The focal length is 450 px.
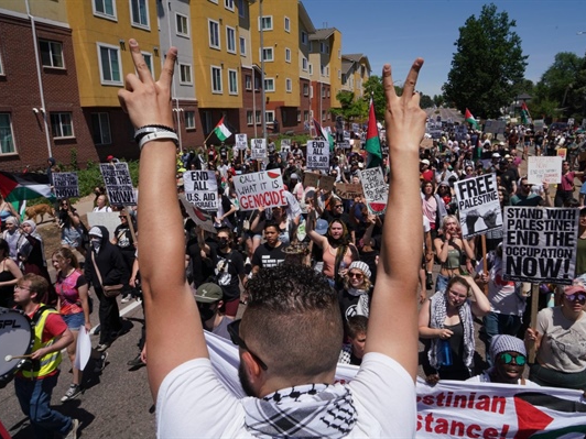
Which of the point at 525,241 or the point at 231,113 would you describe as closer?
the point at 525,241

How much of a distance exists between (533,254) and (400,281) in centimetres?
433

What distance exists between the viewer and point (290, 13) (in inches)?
1906

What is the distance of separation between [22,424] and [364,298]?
4.02 m

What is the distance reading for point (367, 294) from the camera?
211 inches

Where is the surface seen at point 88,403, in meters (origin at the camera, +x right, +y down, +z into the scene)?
(-2.43, 2.19, 5.45)

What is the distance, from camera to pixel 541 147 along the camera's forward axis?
1146 inches

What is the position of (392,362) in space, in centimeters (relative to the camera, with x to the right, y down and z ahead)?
(26, 38, 118)

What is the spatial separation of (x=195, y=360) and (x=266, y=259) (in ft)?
18.5

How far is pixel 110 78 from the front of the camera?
23517 mm

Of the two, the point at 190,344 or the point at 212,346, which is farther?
the point at 212,346

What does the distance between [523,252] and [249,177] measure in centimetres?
523

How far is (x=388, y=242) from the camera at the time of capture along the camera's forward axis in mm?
1299

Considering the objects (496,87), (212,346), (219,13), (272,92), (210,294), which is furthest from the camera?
(496,87)

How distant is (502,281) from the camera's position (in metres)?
5.51

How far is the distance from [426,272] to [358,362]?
494 cm

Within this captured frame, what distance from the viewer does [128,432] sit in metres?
4.87

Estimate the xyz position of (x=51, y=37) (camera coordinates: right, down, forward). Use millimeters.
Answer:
(-10964, -8250, 20816)

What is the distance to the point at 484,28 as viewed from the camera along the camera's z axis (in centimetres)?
5835

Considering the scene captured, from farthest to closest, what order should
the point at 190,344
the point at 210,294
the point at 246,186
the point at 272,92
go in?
the point at 272,92
the point at 246,186
the point at 210,294
the point at 190,344

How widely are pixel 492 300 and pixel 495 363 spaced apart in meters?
1.74

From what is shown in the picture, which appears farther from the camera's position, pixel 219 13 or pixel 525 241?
pixel 219 13

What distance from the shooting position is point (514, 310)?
214 inches
